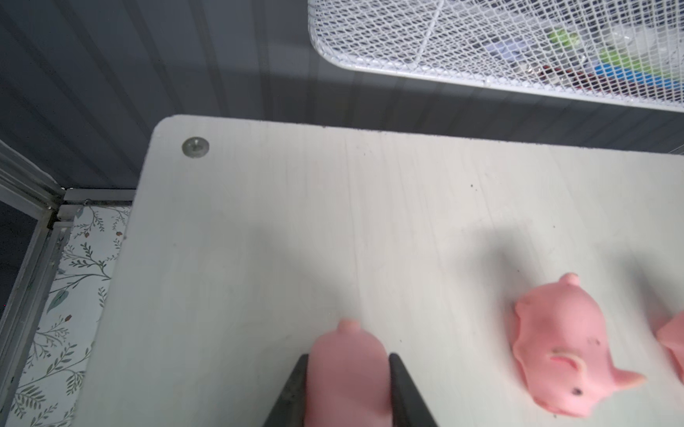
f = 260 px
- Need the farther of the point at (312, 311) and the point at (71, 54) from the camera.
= point at (71, 54)
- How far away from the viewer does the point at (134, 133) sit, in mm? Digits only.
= 382
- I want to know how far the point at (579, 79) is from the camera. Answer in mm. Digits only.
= 202
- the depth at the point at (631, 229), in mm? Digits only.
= 160
